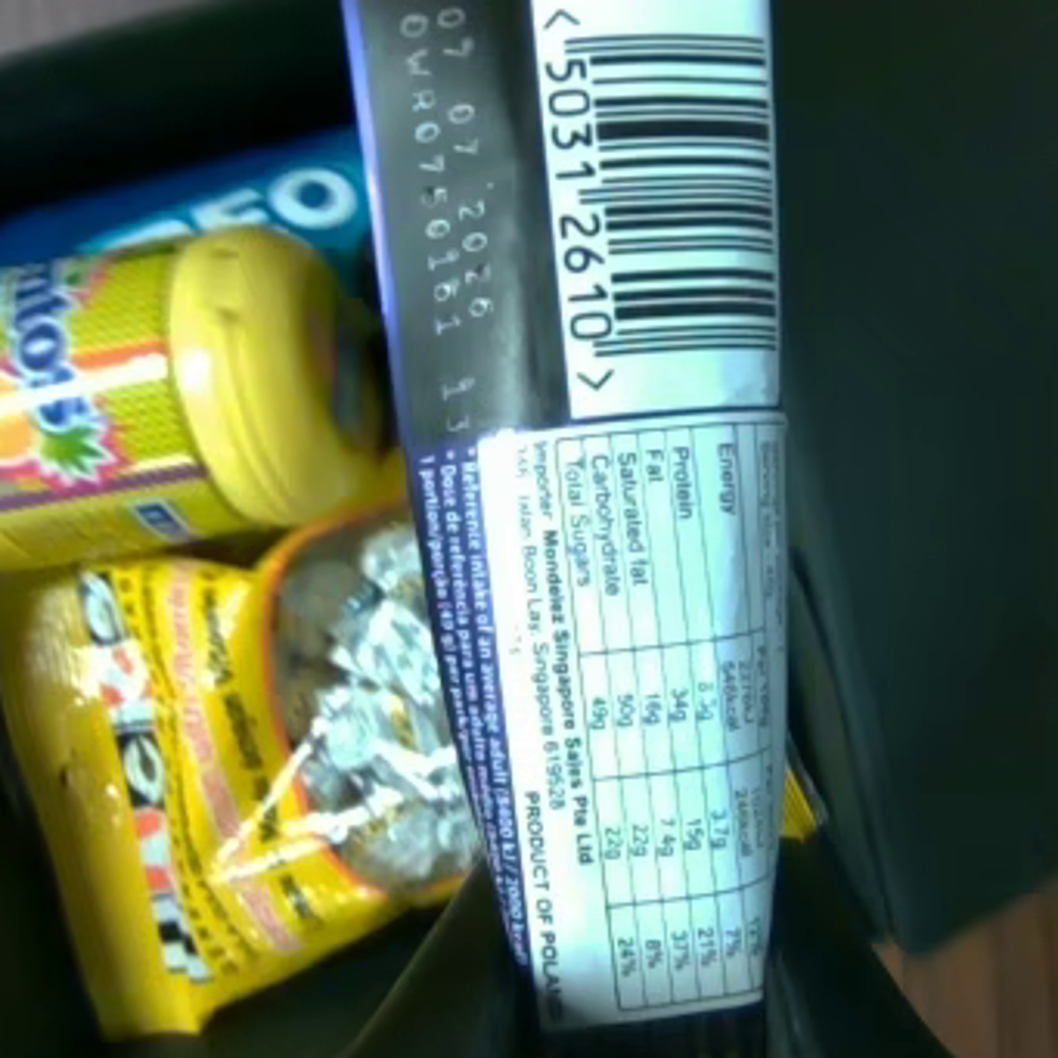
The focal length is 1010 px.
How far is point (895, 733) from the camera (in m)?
0.191
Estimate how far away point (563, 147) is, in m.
0.068
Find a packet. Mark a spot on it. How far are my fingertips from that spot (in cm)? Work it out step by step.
Where the fingertips would meet: pixel (624, 924), depth ≈ 9.5 cm
Packet: pixel (224, 718), depth ≈ 20.0 cm
Forward = object depth - fingertip depth = 20.0 - 9.5 = 10.5 cm
Right of the fingertips ≈ -8.0 cm
Down from the fingertips ≈ -0.2 cm
Straight-line distance = √(forward² + right² + down²) = √(10.5² + (-8.0)² + (-0.2)²) = 13.2 cm
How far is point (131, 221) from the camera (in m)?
0.207
